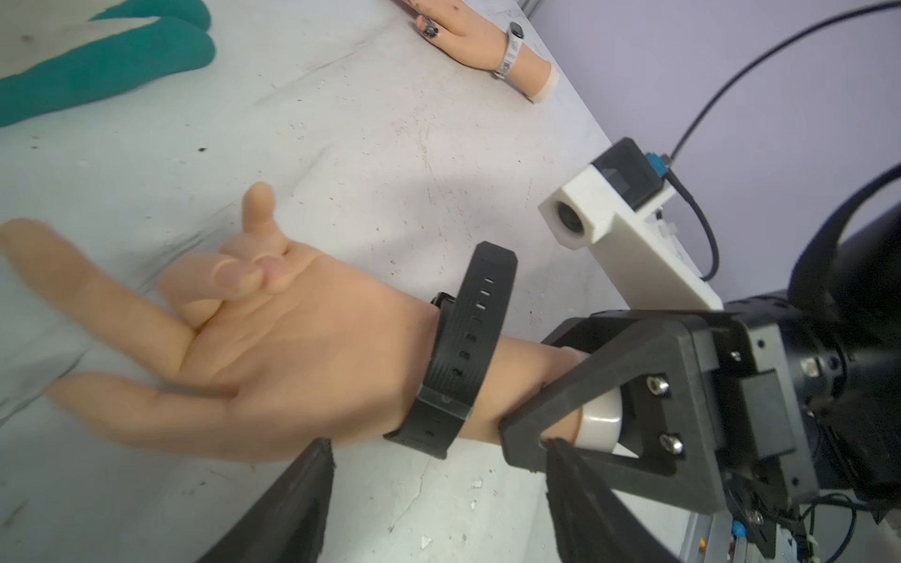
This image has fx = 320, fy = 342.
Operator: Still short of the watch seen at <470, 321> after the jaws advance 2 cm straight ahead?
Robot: Yes
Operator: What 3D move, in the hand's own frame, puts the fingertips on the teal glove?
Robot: Left: 17.1 cm, up: 11.1 cm, forward: 11.5 cm
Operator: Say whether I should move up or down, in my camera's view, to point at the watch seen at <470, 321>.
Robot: Up
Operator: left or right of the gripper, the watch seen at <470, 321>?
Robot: Right
